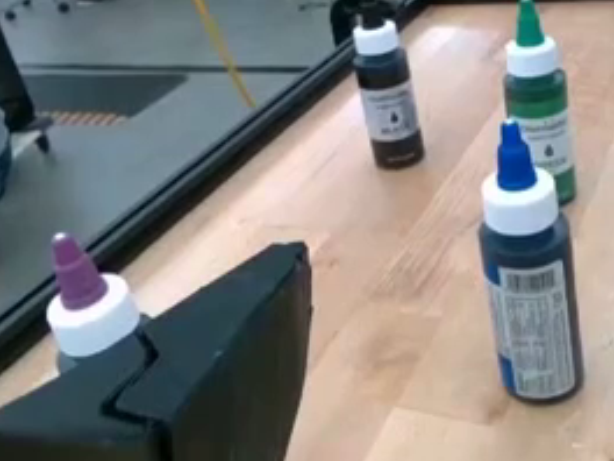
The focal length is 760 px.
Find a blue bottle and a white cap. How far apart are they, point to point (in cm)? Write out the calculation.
Blue bottle: pixel (524, 231), depth ≈ 27.3 cm
White cap: pixel (375, 43), depth ≈ 47.0 cm
Offset across the image ≈ 11.1 cm
Depth offset = 47.0 - 27.3 = 19.7 cm
Straight-line distance = √(offset across the image² + depth offset²) = √(11.1² + 19.7²) = 22.6 cm
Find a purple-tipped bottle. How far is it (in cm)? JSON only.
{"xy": [96, 317], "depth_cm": 25.1}
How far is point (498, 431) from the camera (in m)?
0.297
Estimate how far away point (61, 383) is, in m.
0.065
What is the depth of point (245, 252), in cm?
44.4
